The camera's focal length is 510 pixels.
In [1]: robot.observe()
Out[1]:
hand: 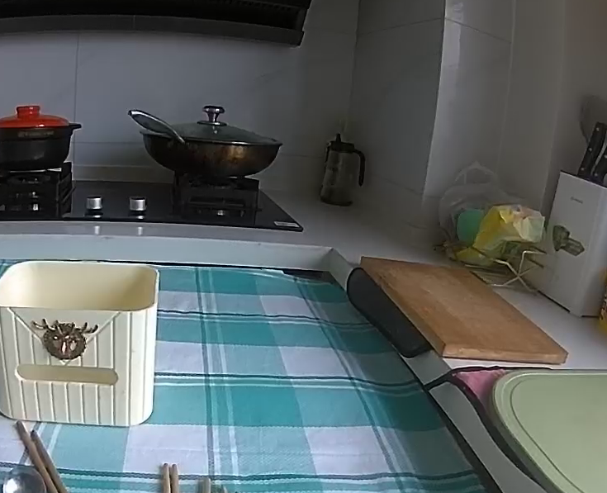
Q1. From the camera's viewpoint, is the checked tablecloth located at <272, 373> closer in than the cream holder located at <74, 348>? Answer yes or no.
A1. No

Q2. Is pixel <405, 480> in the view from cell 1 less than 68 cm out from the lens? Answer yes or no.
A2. Yes

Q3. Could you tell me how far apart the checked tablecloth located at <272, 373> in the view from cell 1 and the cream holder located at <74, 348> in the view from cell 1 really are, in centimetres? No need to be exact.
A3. 26 cm

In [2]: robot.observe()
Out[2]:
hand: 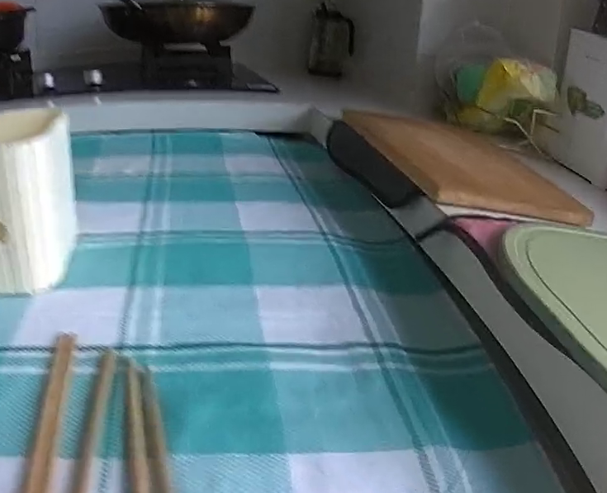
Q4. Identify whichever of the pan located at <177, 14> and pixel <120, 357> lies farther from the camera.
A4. The pan located at <177, 14>

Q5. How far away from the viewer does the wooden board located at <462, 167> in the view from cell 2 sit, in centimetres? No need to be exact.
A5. 54 cm

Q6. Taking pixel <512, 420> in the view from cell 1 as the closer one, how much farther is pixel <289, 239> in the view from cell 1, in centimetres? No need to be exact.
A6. 52 cm

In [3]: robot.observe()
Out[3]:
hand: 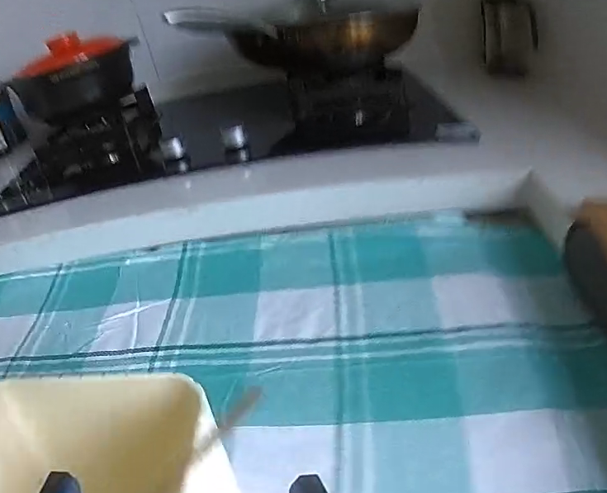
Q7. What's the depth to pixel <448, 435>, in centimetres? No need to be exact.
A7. 35 cm

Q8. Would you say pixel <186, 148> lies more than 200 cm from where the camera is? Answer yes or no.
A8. No

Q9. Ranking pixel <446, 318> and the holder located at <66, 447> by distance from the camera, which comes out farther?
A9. Pixel <446, 318>

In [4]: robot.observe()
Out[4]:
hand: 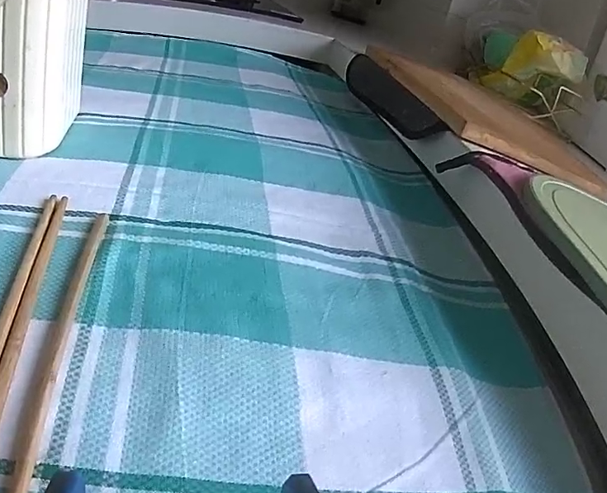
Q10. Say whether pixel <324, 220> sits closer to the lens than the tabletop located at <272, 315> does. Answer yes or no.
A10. No

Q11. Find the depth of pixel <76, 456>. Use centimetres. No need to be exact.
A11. 16 cm

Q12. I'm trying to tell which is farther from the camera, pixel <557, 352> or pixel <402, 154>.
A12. Pixel <402, 154>

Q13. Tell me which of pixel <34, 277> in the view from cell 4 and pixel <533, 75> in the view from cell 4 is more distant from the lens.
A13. Pixel <533, 75> in the view from cell 4

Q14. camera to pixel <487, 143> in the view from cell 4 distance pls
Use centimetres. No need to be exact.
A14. 44 cm

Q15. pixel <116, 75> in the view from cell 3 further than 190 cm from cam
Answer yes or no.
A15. No

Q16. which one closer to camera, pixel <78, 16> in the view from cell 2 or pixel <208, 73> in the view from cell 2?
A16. Pixel <208, 73> in the view from cell 2

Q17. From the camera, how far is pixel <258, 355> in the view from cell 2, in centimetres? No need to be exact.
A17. 33 cm

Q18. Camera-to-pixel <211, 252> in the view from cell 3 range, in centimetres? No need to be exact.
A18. 59 cm

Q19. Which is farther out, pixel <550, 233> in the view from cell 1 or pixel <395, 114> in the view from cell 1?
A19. Pixel <395, 114> in the view from cell 1

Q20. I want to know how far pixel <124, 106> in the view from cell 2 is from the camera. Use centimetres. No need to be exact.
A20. 75 cm

